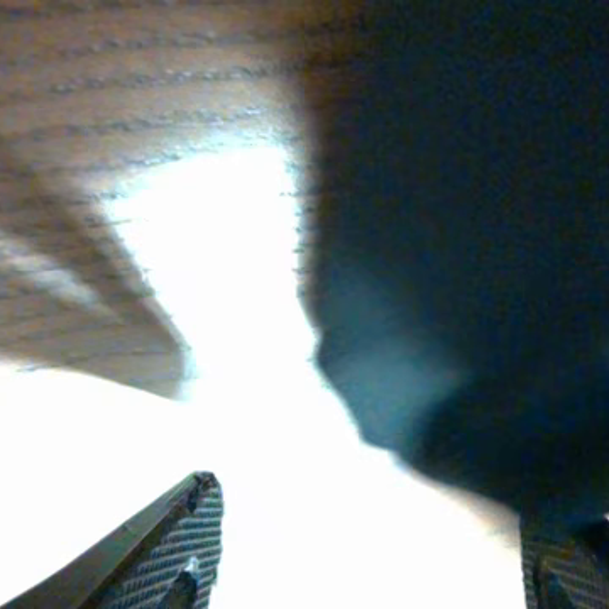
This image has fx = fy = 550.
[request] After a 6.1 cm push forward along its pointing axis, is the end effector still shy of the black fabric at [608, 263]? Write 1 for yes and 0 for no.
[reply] 0
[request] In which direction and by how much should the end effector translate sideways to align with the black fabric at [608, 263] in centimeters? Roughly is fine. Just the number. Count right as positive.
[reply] 5
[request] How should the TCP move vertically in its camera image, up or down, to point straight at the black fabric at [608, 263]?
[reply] up
